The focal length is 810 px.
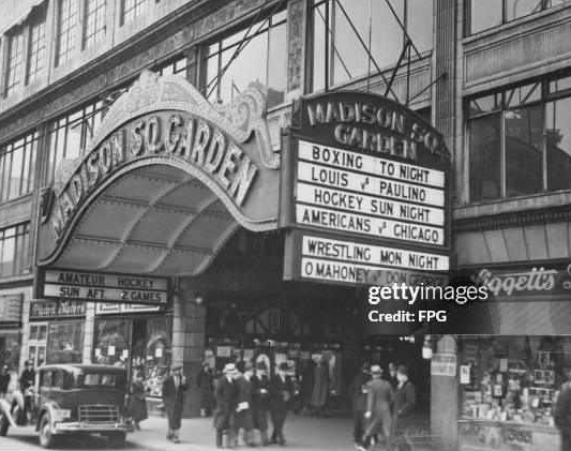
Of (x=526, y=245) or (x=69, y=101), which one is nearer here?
(x=526, y=245)

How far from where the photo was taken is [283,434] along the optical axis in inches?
812

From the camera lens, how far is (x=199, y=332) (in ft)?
87.7

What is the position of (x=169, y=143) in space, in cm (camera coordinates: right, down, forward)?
(-264, -188, 1839)

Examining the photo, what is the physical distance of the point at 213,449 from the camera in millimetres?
18481

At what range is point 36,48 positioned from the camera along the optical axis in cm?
4104

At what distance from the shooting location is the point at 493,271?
17344 millimetres

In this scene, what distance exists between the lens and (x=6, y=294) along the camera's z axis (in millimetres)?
39080

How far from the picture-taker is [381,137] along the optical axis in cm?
1550

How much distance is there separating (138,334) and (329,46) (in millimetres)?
13179

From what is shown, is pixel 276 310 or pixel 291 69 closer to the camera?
pixel 291 69

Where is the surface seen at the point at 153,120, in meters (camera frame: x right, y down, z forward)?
(-3.10, -2.47, 18.98)

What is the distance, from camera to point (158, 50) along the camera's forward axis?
30.9 m

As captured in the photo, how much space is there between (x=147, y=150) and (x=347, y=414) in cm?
1308

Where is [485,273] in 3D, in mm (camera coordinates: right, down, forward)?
(4304, 1036, 17284)

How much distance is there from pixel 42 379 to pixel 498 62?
12.9 metres

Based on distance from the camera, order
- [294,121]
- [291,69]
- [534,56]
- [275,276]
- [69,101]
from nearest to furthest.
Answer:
[294,121] < [534,56] < [291,69] < [275,276] < [69,101]

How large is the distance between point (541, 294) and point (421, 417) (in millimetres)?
10570

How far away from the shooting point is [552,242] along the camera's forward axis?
16.3 m

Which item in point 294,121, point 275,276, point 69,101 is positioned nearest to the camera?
point 294,121

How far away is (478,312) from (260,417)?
5819mm

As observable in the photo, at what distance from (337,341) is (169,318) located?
19.9 ft
